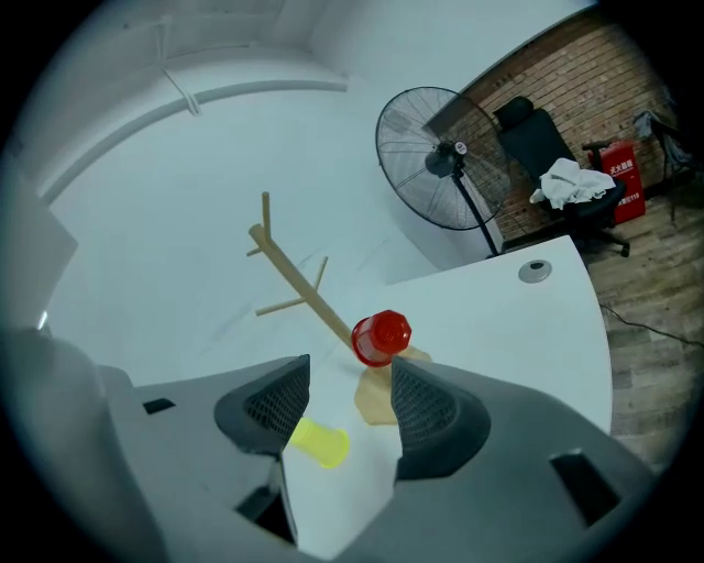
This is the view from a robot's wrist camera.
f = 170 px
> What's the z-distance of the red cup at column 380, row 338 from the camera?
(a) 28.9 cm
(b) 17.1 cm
(b) 17.1 cm
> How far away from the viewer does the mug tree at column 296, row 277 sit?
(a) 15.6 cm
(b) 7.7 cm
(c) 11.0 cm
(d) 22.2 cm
(d) 22.2 cm
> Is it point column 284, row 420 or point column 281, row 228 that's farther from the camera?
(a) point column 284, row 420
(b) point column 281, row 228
(b) point column 281, row 228
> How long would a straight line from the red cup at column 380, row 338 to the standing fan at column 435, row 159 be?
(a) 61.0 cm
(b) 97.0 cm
(b) 97.0 cm
